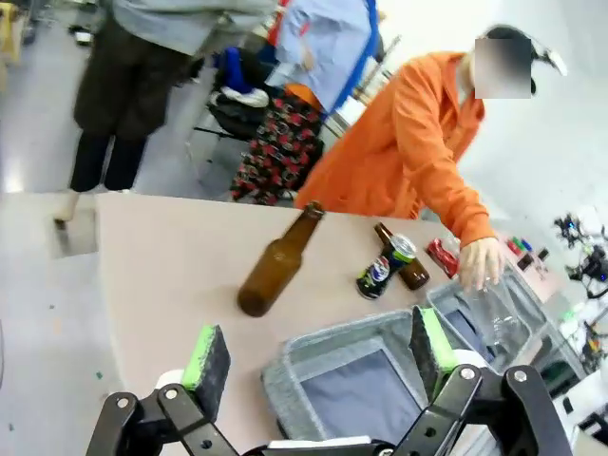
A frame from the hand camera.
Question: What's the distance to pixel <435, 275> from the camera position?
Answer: 87.5 centimeters.

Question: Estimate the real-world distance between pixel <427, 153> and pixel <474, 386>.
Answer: 74.0 centimeters.

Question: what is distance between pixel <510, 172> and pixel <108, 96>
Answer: 361.4 centimeters.

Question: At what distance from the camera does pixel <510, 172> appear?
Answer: 317.9 centimeters.

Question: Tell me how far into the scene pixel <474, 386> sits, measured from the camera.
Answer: 8.3 centimeters.

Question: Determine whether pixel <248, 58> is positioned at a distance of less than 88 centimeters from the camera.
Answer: No.

